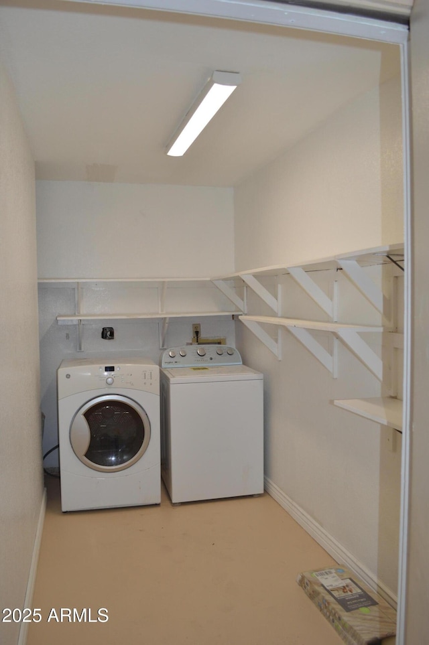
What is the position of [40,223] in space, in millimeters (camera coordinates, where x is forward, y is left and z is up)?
(3971, 1335, 761)

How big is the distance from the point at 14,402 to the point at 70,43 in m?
1.37

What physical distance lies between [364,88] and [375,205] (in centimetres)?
52

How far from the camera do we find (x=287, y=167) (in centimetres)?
326

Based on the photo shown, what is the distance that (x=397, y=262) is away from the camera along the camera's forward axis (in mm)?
2160

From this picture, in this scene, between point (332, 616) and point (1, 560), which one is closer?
point (1, 560)

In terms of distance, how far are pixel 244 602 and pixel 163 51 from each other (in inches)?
93.7

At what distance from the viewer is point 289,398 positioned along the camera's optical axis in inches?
132

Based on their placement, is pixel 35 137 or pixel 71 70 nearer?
pixel 71 70

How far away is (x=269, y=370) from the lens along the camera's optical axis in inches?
146

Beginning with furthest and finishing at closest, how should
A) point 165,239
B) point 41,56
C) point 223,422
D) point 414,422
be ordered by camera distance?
point 165,239 → point 223,422 → point 41,56 → point 414,422

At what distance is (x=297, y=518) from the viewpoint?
125 inches

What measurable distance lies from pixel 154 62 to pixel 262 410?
2324 millimetres

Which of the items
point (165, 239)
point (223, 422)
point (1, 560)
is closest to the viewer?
point (1, 560)

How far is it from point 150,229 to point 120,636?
115 inches

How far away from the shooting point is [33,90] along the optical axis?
229 centimetres

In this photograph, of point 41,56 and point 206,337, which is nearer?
point 41,56

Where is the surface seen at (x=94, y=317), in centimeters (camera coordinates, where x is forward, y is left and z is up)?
(375, 87, 4)

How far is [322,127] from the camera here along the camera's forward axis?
2799 millimetres

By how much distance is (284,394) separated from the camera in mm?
3428

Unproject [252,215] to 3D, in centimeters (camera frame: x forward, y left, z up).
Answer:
(393, -29, 81)

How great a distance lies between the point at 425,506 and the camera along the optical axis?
1201mm

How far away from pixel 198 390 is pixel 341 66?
7.03ft
